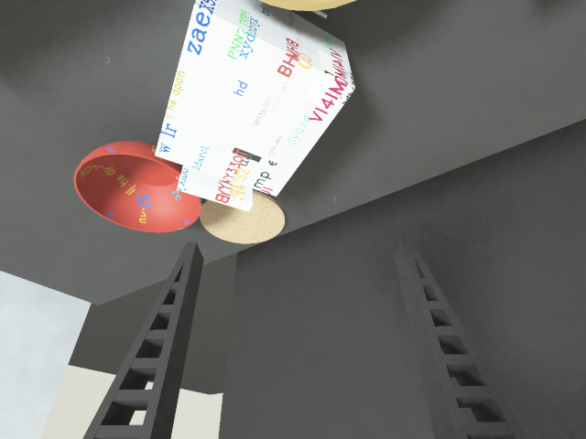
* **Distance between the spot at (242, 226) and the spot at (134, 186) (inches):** 5
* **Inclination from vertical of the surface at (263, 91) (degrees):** 90
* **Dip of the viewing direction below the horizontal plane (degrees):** 38
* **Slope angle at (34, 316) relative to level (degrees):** 90
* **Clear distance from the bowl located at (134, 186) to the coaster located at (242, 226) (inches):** 1
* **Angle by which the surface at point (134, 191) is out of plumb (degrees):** 48
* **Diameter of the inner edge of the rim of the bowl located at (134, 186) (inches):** 4
